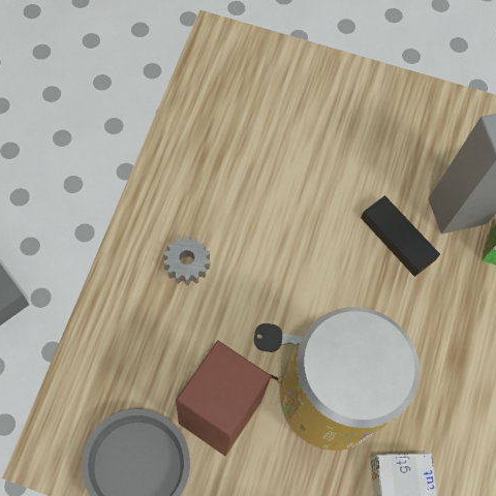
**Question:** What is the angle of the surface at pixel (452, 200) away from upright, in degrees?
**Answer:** 0

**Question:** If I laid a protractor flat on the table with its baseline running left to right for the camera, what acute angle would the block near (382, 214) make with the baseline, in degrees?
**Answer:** 51

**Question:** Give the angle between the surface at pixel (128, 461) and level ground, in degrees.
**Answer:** 0

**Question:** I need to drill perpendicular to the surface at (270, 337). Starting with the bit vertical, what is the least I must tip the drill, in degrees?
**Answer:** 0

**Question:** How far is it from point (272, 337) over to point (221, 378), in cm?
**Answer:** 11.0

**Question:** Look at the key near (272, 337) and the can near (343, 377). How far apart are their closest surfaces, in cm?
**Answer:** 0.5

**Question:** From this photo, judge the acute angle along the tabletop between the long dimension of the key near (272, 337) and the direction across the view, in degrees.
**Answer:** 6

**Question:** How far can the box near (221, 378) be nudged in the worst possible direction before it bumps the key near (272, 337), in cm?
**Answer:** 3.3

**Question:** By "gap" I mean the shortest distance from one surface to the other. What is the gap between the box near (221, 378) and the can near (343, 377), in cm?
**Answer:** 1.4

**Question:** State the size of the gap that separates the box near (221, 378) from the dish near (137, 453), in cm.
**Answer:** 0.4

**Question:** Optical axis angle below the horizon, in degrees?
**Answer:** 68

